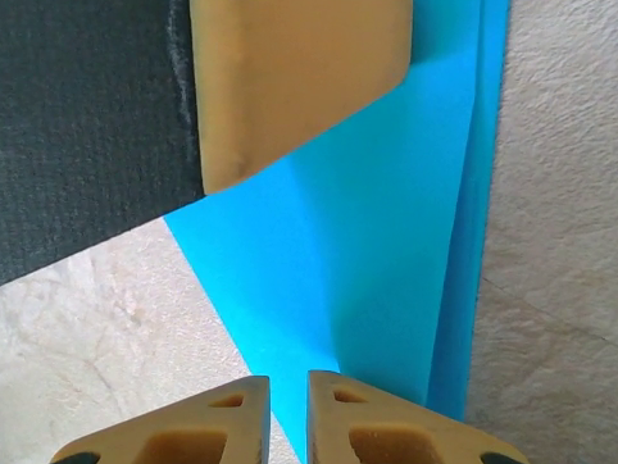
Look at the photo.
How far from the camera would you say point (350, 176) is? Reply in plain English. 91 mm or so.
How far does point (480, 67) lie from the point of view of this shot? Reply in plain English. Close to 74 mm.
is point (136, 323) behind point (514, 451) depth-wise Yes
In this image, which is closer: point (578, 76) or point (492, 423)? Reply in plain English. Point (578, 76) is closer.
